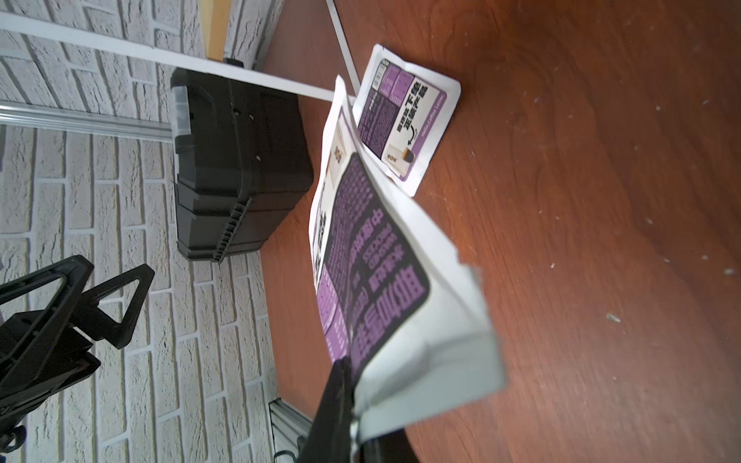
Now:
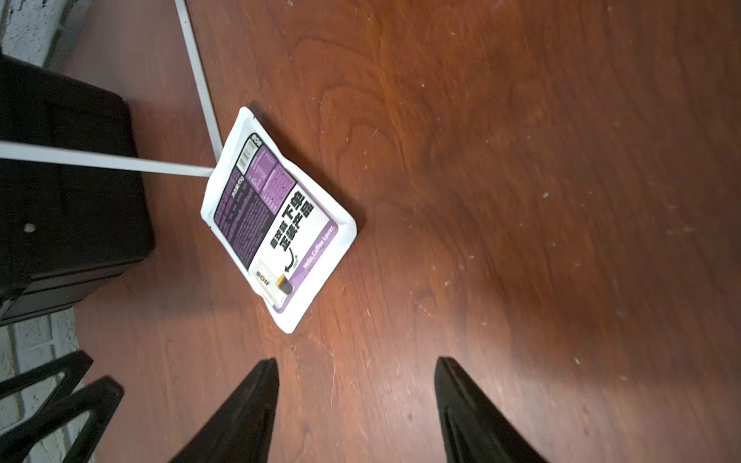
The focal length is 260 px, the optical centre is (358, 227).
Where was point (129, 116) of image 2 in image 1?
[296, 98]
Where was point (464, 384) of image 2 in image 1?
on the gripper
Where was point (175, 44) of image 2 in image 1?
[327, 31]
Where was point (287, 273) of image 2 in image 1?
[410, 145]
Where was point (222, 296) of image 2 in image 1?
hidden
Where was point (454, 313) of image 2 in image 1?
[543, 120]
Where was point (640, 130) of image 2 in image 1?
out of view
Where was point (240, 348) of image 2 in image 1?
hidden
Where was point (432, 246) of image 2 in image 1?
[523, 76]
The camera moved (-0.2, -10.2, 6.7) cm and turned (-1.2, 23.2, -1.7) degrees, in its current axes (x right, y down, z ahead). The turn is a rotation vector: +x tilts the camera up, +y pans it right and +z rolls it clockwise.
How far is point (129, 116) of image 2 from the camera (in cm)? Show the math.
Match in image 1: (296, 98)
Lens distortion: small, but non-square pixels can throw off triangulation
Estimated depth ~ 29.8 cm
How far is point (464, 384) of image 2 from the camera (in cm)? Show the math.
Match in image 1: it moves with the camera, so can't triangulate
Estimated depth ~ 7.6 cm
